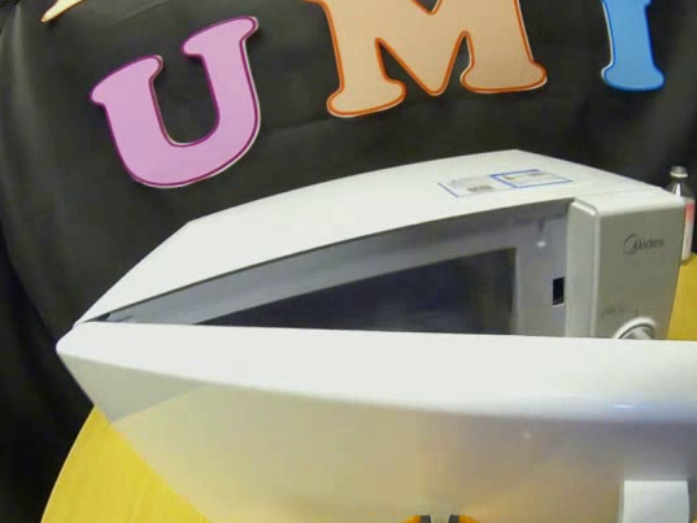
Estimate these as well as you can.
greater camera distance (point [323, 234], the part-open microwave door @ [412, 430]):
point [323, 234]
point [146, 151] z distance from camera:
61 centimeters
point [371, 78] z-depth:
56 centimeters
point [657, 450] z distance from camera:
7 centimeters
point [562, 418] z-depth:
8 centimeters
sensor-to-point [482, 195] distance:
24 centimeters
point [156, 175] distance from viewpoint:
62 centimeters
